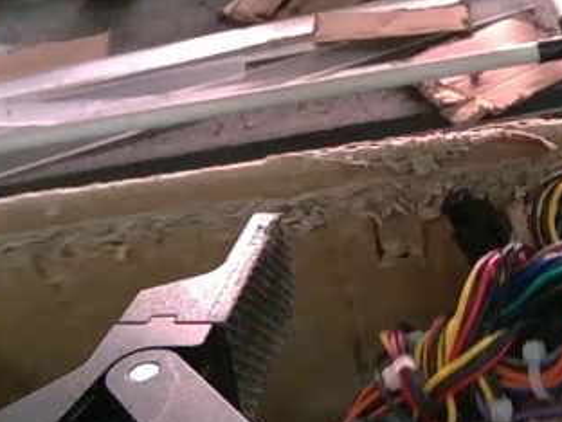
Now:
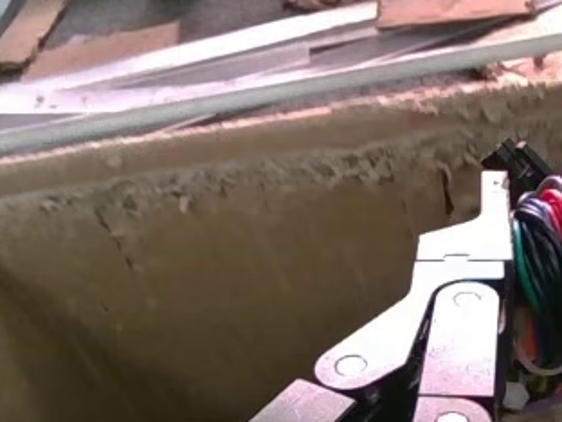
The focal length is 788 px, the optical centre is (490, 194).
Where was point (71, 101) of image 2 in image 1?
out of view
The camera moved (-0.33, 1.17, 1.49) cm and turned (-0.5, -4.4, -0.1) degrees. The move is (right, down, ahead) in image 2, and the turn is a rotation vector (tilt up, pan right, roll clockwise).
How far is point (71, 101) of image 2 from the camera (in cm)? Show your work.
In image 1: out of view, so can't triangulate
Estimated depth ≈ 116.1 cm
